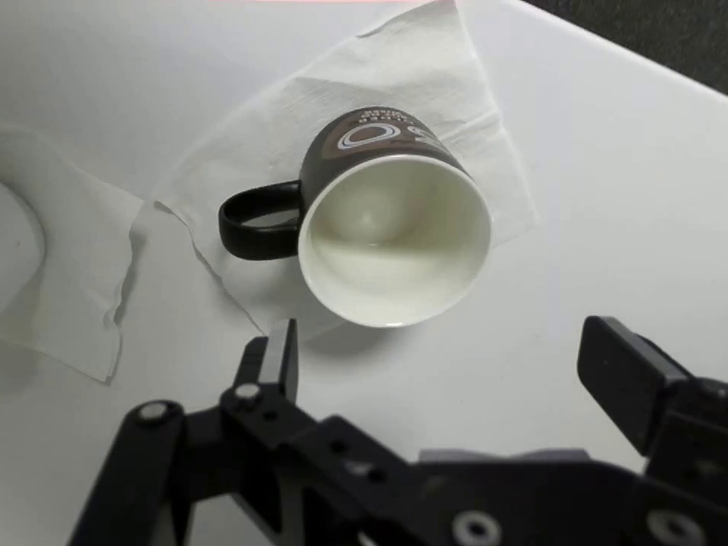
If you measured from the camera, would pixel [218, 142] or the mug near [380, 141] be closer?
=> That's the mug near [380, 141].
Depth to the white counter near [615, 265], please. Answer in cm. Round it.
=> It's about 37 cm away.
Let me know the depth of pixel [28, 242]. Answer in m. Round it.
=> Roughly 0.29 m from the viewpoint.
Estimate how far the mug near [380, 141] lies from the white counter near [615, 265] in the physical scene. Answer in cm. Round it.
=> Close to 22 cm.
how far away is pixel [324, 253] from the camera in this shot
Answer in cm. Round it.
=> I'd estimate 29 cm.
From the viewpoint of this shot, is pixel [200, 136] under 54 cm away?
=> yes
